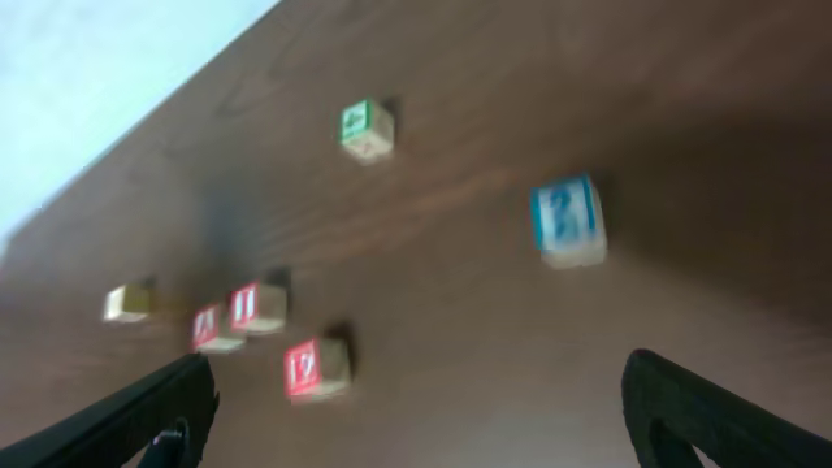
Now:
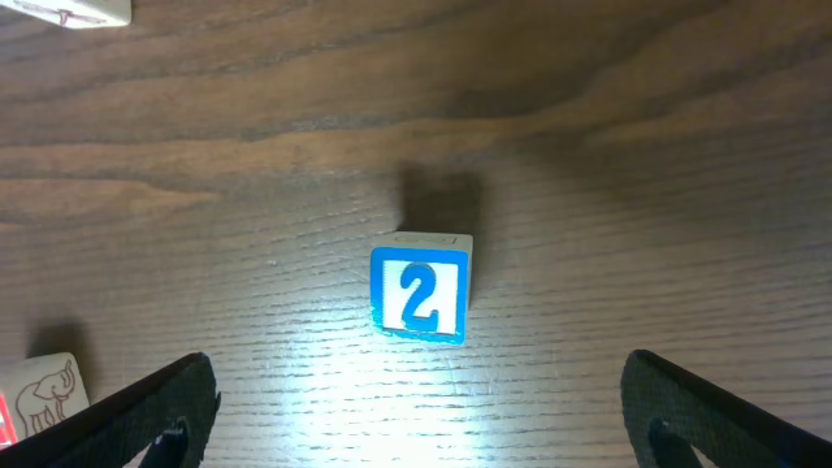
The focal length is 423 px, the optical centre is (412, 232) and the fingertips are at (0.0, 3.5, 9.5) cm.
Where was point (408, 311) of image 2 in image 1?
[557, 218]
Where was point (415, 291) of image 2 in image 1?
[560, 205]
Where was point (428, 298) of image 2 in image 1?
[568, 205]
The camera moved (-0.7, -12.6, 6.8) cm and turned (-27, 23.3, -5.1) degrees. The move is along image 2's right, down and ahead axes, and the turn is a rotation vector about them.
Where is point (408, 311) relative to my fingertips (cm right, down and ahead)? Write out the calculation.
Same point in image 1: (557, 218)
Lens distortion: small
With the camera's turn undone = (557, 218) rotated by (27, -23.3, 5.1) degrees = (394, 10)
Shift in y = 10 − 311 = -301 px
Pixels from centre = 10 − 232 = -222 px
Depth = (focal length × move down − pixels from centre × move ahead) ÷ shift = (423 × (-12.6) − (-222) × 6.8) ÷ (-301) = (-5329.8 − (-1509.6)) ÷ (-301) = -3820.2 ÷ (-301) = 12.7 cm
Right of the camera = (x − centre x) × depth ÷ focal length = (408 − 412) × 12.7 ÷ 423 = -0.1 cm
Down from the camera = (y − centre y) × depth ÷ focal length = (311 − 232) × 12.7 ÷ 423 = 2.4 cm
From the fingertips = (right, down, depth) − fingertips = (-0.1, 2.4, 12.7) − (0.0, 3.5, 9.5) = (-0.1, -1.1, 3.2) cm
Would the fingertips close on that exact spot? no
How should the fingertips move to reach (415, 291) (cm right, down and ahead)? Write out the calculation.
Same point in image 1: (560, 205)
Lens distortion: small
With the camera's turn undone = (560, 205) rotated by (27, -23.3, 5.1) degrees = (399, -5)
Shift in y = -5 − 291 = -296 px
Pixels from centre = -5 − 232 = -237 px
Depth = (focal length × move down − pixels from centre × move ahead) ÷ shift = (423 × (-12.6) − (-237) × 6.8) ÷ (-296) = (-5329.8 − (-1611.6)) ÷ (-296) = -3718.2 ÷ (-296) = 12.6 cm
Right of the camera = (x − centre x) × depth ÷ focal length = (415 − 412) × 12.6 ÷ 423 = 0.1 cm
Down from the camera = (y − centre y) × depth ÷ focal length = (291 − 232) × 12.6 ÷ 423 = 1.8 cm
From the fingertips = (right, down, depth) − fingertips = (0.1, 1.8, 12.6) − (0.0, 3.5, 9.5) = (0.1, -1.7, 3.1) cm
Would the fingertips close on that exact spot? no
